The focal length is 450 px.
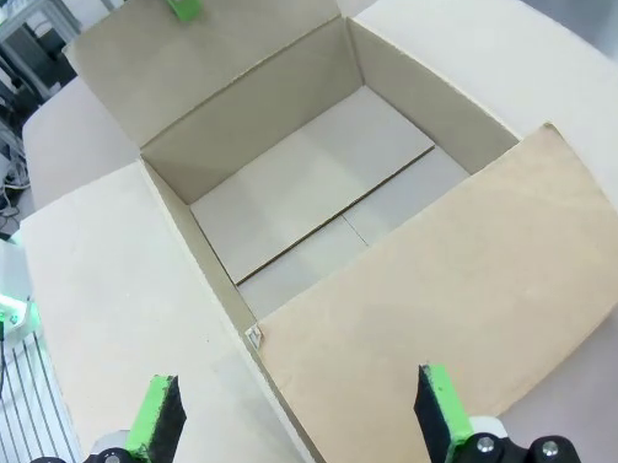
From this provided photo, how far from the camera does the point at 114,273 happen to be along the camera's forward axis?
0.32 metres

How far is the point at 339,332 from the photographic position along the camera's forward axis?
0.784 feet

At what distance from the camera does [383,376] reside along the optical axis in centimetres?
23.2

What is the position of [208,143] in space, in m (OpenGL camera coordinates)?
(-0.099, 0.089, -0.429)

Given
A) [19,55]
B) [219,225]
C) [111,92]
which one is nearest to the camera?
[111,92]

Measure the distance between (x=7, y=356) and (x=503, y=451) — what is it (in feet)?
2.55

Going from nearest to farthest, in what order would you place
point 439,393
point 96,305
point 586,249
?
point 439,393 < point 586,249 < point 96,305

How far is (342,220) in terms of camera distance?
420mm

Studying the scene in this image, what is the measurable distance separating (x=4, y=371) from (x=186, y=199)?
487 mm

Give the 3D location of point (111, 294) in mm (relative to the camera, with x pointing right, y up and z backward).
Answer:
(-147, -46, -307)

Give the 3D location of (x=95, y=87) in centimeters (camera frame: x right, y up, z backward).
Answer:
(-18.2, 12.7, -34.0)

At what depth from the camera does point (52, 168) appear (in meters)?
0.58

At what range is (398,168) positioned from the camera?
42.8 centimetres

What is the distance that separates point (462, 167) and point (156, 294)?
0.30 m

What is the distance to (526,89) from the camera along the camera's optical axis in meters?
0.32

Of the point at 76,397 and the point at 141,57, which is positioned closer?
the point at 76,397

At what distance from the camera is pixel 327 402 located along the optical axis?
0.23 meters

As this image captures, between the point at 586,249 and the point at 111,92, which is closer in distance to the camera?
the point at 586,249

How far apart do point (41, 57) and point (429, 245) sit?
6.961ft

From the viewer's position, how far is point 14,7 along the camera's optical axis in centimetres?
140.2

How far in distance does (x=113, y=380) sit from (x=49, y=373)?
43.0 centimetres

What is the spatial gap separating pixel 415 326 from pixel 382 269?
1.43 inches

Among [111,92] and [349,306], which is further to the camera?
[111,92]
